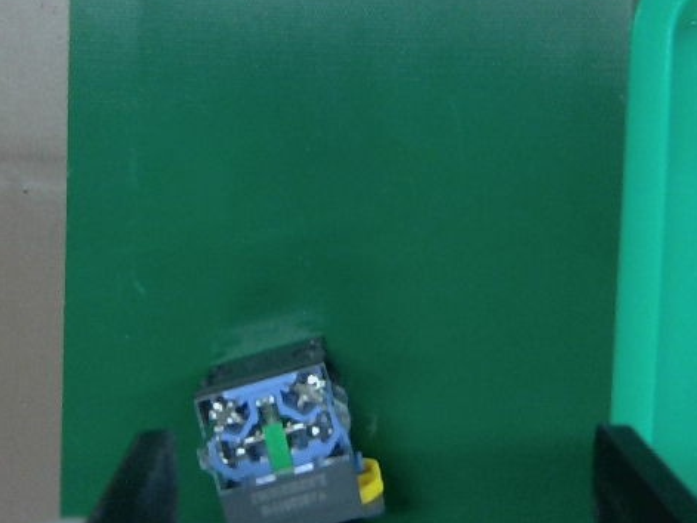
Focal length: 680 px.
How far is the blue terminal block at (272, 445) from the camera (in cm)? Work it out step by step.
Actual size ≈ 3.9 cm
Edge pixels: (202, 464), (349, 425)
Size in the image = √((349 − 202)² + (464 − 425)²) = 152 px
Distance from the camera = focal length × actual size / size in the image = 680 × 3.9 / 152 = 17.4 cm
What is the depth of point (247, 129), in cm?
18.0
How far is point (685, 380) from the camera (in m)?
0.251
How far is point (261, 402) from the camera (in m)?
0.166
